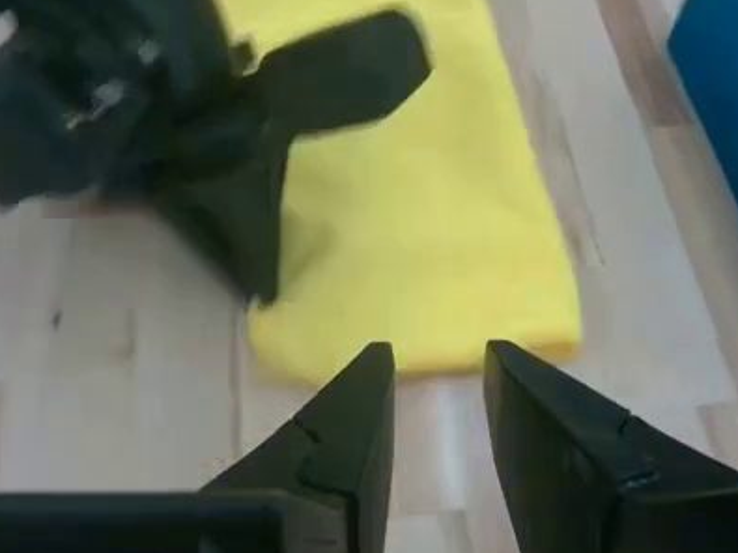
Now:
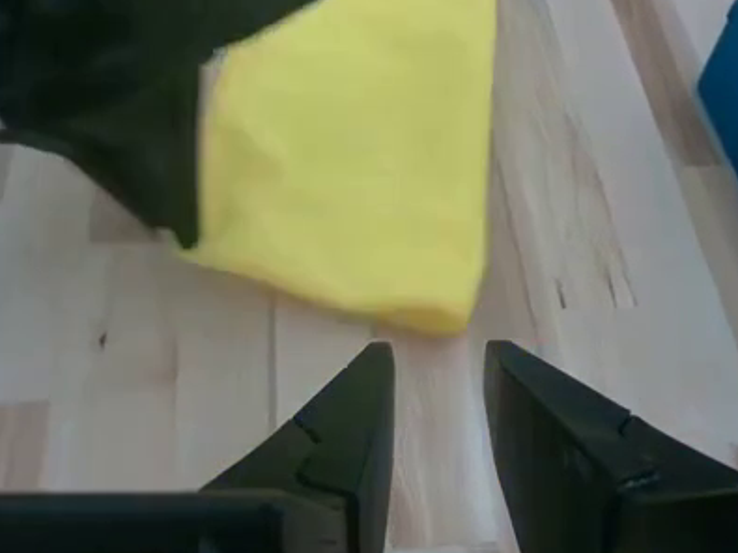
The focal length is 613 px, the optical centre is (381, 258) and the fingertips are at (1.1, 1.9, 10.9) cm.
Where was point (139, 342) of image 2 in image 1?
[95, 321]
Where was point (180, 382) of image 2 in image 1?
[137, 360]
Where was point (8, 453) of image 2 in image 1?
out of view
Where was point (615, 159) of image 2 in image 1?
[584, 119]
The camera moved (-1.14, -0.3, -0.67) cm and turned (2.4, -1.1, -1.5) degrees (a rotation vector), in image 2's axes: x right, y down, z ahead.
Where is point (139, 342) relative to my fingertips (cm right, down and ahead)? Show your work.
Match in image 1: (95, 321)
Lens distortion: small
Corrected for the turn = (95, 321) rotated by (-2.4, 1.1, 1.5) degrees = (106, 339)
Parallax in x = 106 - 139 = -33 px
Pixels from centre = 106 - 381 = -275 px
Depth = (focal length * move right - pixels from centre * move ahead) / parallax = (613 * (-1.14) - (-275) * (-0.67)) / (-33) = (-698.82 - 184.25) / (-33) = -883.07 / (-33) = 26.8 cm
Right of the camera = (x - centre x) * depth / focal length = (139 - 381) * 26.8 / 613 = -10.6 cm
Down from the camera = (y - centre y) * depth / focal length = (342 - 258) * 26.8 / 613 = 3.7 cm
From the fingertips = (right, down, depth) - fingertips = (-10.6, 3.7, 26.8) - (1.1, 1.9, 10.9) = (-11.7, 1.8, 15.9) cm
Between the fingers? no
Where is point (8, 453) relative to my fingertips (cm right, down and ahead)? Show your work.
Match in image 1: out of view, so can't triangulate
Estimated depth ~ 24.7 cm
Right of the camera ~ -15.2 cm
Down from the camera ~ 8.0 cm
From the fingertips = (right, down, depth) - fingertips = (-15.2, 8.0, 24.7) - (1.1, 1.9, 10.9) = (-16.3, 6.1, 13.8) cm
Between the fingers? no
